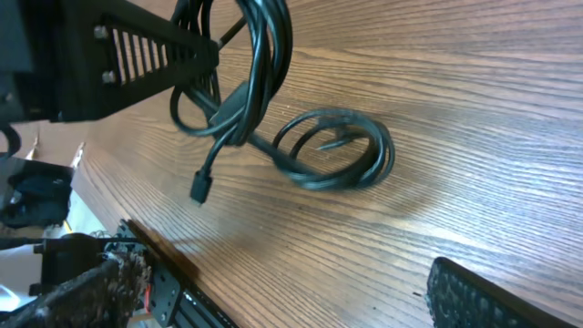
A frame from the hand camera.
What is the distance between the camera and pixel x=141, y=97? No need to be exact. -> 16 centimetres
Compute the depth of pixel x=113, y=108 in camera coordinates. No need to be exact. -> 15 centimetres
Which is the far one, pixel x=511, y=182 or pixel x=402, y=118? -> pixel x=402, y=118
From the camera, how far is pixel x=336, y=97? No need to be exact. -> 35 centimetres
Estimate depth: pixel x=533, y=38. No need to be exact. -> 25 centimetres
